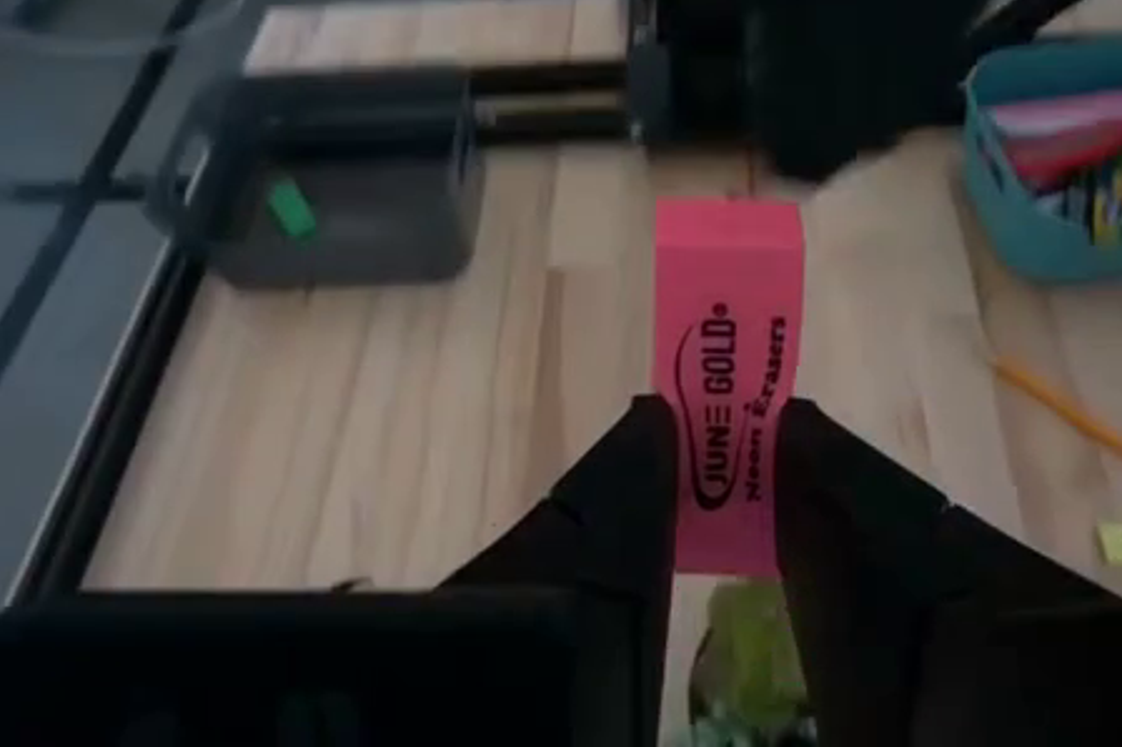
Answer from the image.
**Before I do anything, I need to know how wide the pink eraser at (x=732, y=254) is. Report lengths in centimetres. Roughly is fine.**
~2 cm

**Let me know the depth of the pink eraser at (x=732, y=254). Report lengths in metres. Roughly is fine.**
~0.10 m

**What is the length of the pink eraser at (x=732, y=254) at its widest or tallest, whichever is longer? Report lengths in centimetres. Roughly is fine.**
~5 cm

